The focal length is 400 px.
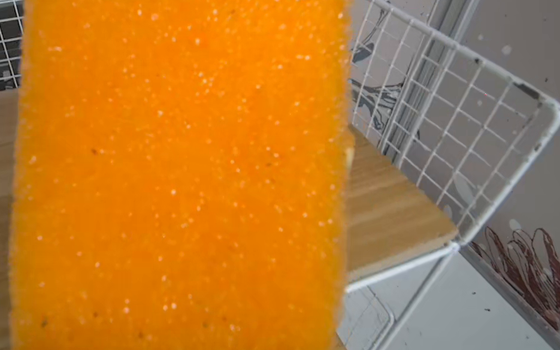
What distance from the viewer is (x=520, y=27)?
25.95 inches

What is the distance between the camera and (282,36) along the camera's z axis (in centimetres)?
7.5

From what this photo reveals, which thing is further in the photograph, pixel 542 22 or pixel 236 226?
pixel 542 22

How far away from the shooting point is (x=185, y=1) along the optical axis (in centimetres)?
6.8

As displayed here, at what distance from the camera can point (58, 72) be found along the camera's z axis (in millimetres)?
64

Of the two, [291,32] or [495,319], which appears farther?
[495,319]

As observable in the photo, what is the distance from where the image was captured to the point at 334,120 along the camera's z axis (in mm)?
80

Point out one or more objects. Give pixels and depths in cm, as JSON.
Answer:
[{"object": "held orange sponge", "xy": [180, 164], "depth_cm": 7.3}]

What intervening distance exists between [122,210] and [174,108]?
0.020 m

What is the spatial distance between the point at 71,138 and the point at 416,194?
198mm

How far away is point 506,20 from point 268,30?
0.700 meters

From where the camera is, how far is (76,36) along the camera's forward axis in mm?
64

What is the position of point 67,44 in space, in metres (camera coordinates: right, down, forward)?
(-0.037, -0.022, 0.064)

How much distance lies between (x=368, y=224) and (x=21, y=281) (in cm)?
17.2

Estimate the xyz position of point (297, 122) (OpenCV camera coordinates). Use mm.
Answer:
(3, -9, 78)

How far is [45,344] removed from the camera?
0.069 meters

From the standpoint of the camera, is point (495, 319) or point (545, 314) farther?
point (545, 314)

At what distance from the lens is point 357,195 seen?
0.228 m
